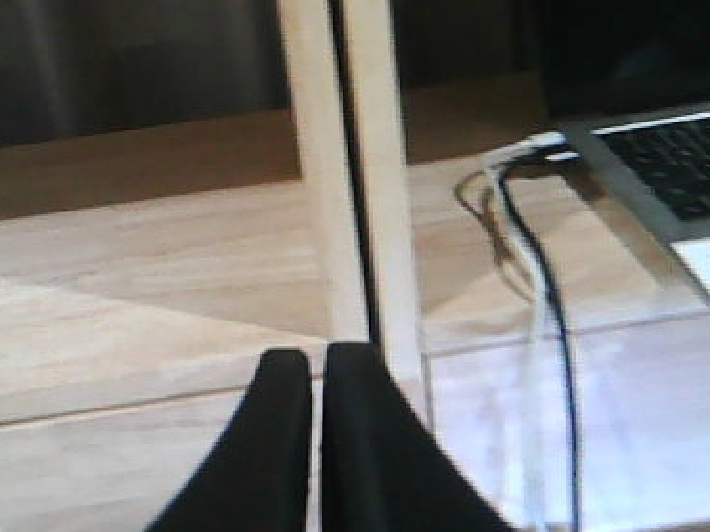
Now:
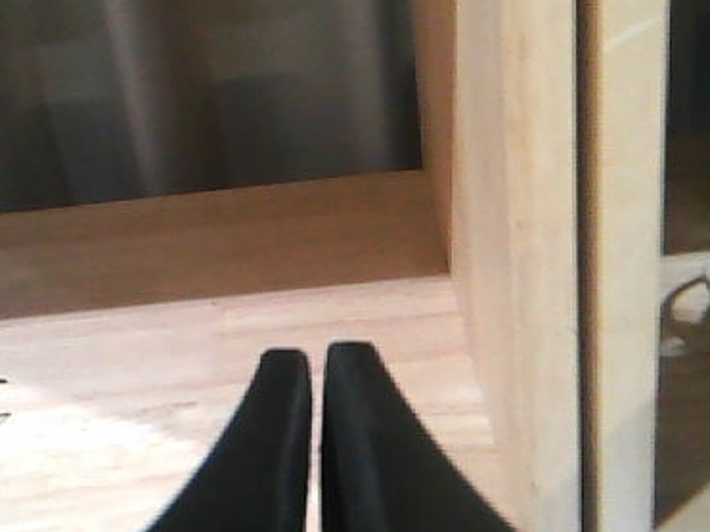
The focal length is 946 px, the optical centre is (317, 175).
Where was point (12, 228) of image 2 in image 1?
out of view
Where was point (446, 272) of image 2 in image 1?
[298, 175]
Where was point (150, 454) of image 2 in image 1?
[60, 304]
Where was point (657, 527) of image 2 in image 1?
[425, 315]
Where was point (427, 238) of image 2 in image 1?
[288, 155]
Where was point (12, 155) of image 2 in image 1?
out of view
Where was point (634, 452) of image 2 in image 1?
[397, 255]
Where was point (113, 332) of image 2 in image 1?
[30, 231]
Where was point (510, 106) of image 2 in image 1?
[284, 3]
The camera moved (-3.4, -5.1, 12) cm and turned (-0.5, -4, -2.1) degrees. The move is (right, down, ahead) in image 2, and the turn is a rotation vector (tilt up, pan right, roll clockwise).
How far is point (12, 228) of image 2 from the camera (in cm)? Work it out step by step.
Match in image 1: out of view, so can't triangulate
Depth ≈ 56.9 cm
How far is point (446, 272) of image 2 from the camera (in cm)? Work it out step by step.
Match in image 1: (298, 175)
Lens distortion: small
Corrected for the turn = (298, 175) rotated by (0.5, 4, 2.1) degrees = (364, 167)
Parallax in y = 167 - 272 = -105 px
Pixels from centre = 167 - 175 = -8 px
Depth = (focal length * move down - pixels from centre * move ahead) / parallax = (946 * (-5.1) - (-8) * 12) / (-105) = (-4824.6 - (-96)) / (-105) = -4728.6 / (-105) = 45.0 cm
